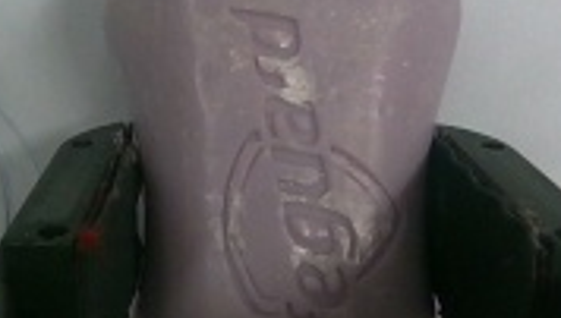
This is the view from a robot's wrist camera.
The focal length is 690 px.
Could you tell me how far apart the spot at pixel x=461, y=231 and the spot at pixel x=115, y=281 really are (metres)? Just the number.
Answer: 0.042
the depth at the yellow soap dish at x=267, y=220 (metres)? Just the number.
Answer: Not in this picture
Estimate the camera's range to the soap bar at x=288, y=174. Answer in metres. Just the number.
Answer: 0.081
